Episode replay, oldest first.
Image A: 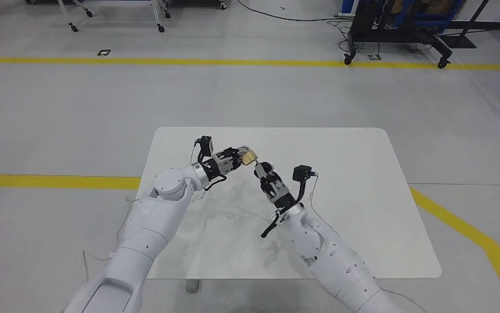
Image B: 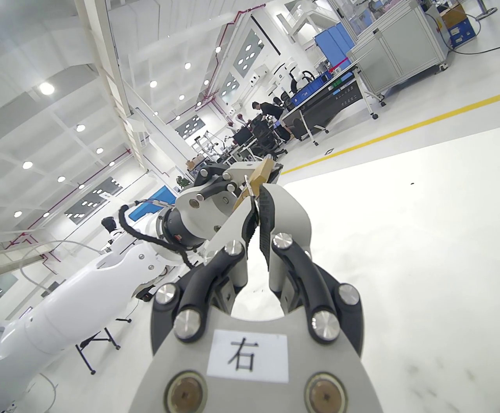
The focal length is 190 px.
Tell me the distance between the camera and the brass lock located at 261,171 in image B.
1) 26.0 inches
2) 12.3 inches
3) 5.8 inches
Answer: 3) 5.8 inches
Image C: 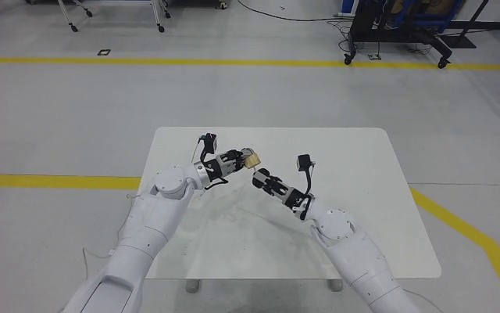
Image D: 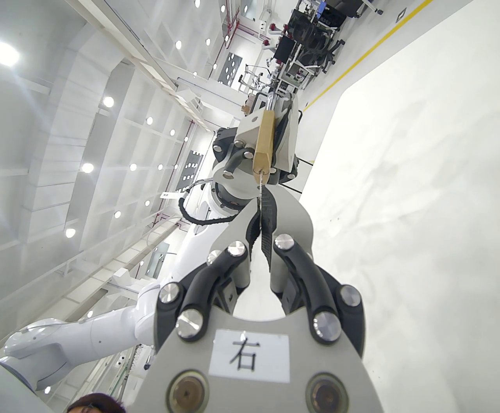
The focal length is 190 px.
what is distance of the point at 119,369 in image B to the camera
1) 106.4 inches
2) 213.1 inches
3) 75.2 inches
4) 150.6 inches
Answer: 3) 75.2 inches
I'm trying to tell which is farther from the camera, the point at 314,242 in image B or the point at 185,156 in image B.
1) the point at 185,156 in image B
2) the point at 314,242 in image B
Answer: 1) the point at 185,156 in image B
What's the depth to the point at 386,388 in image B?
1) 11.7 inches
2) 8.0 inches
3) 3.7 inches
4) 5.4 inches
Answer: 4) 5.4 inches
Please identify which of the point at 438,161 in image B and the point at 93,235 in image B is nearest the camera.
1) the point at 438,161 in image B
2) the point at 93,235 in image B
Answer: 1) the point at 438,161 in image B
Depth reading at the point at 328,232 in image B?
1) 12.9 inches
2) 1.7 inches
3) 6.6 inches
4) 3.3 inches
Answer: 1) 12.9 inches
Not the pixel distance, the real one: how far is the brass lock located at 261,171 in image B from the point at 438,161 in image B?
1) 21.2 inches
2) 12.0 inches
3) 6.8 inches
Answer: 2) 12.0 inches
